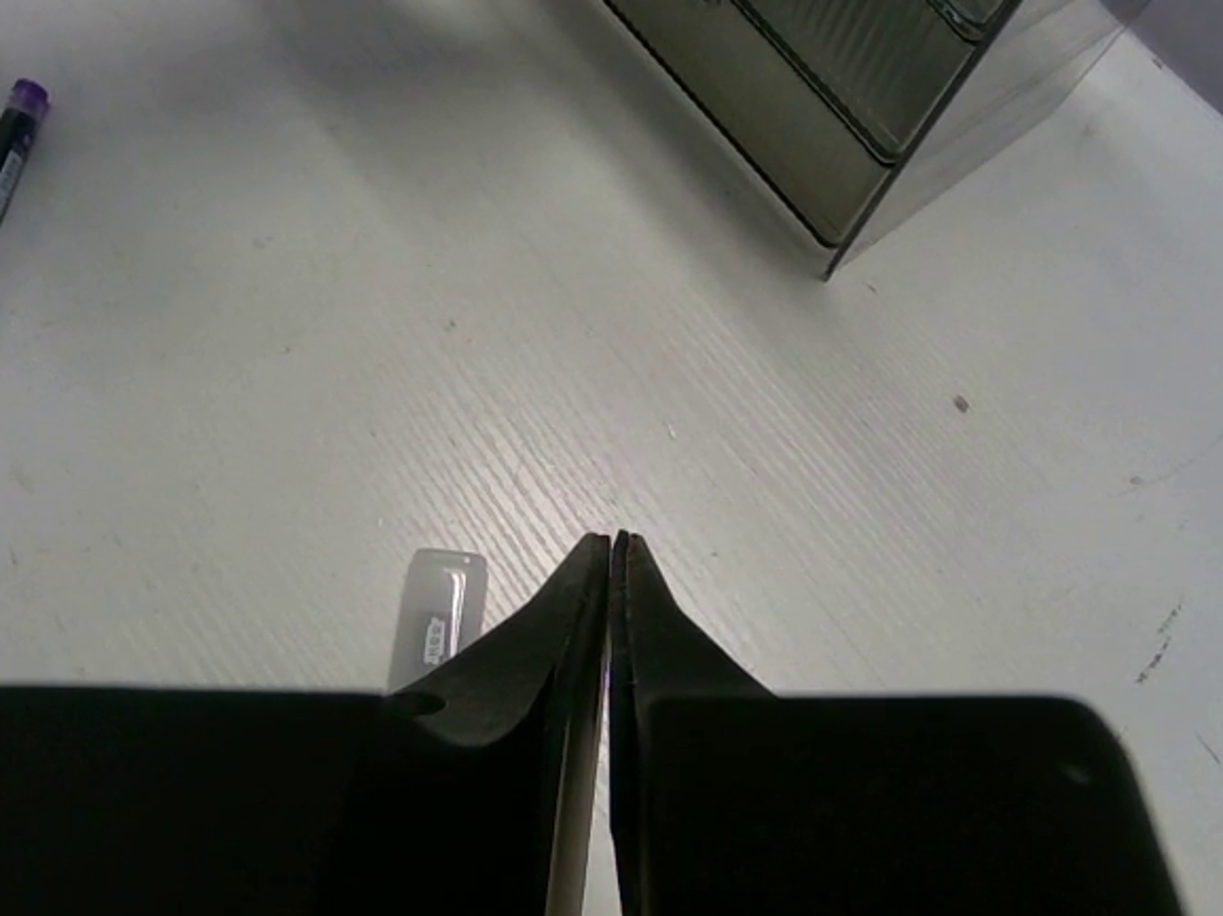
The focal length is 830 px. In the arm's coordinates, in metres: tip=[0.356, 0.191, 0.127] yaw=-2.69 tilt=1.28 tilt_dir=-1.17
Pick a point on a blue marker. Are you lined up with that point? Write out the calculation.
Blue marker: at (28, 102)
Where the gripper would land if it went straight down: (559, 655)
Offset right in the image ≈ -0.190 m
Offset up in the image ≈ 0.172 m
Image right, in the arm's axes = (cos(yaw), sin(yaw)) = (cos(-2.69), sin(-2.69)) = (-0.900, -0.436)
Image up, in the arm's axes = (-sin(yaw), cos(yaw)) = (0.436, -0.900)
Move = offset right × image right + offset up × image up = -0.190 × (-0.900, -0.436) + 0.172 × (0.436, -0.900) = (0.246, -0.072) m
Target = tip + move = (0.356, 0.191) + (0.246, -0.072) = (0.602, 0.119) m
Length of the move = √(0.246² + (-0.072)²) = 0.256 m
Lined up (within 0.02 m)? 0.256 ≥ 0.02, so no
